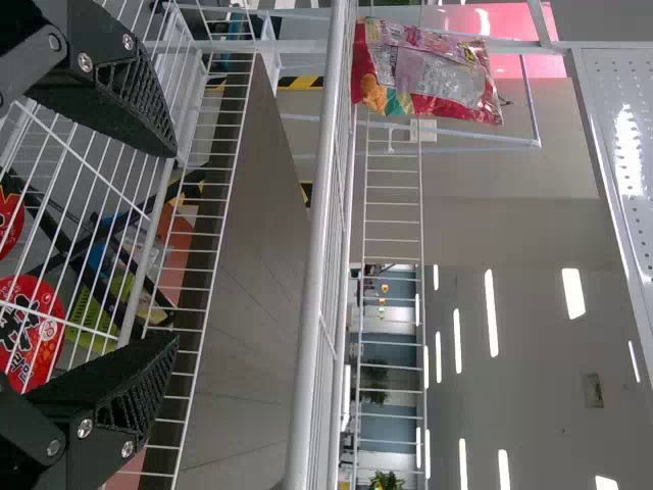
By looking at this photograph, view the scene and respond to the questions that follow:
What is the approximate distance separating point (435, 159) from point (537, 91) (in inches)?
23.92

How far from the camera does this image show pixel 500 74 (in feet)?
6.20

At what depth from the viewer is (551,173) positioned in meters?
1.64

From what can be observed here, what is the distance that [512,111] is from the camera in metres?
1.79

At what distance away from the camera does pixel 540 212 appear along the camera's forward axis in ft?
5.57

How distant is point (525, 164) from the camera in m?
1.67

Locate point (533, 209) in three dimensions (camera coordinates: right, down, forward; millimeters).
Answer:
(851, -139, 1686)

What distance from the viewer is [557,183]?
1.62 m

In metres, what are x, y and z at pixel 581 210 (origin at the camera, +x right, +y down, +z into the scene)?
(1.042, -0.133, 1.663)

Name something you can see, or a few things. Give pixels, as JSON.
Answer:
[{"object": "bag", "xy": [427, 70]}]

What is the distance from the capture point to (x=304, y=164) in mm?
1773

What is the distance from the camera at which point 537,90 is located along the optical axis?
182.5cm
